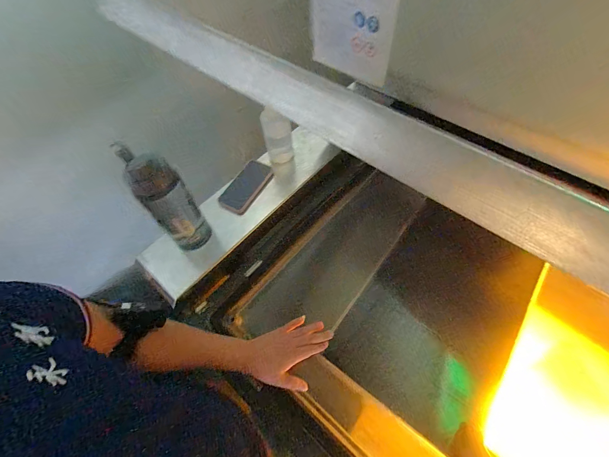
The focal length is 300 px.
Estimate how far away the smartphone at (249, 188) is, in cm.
78.8
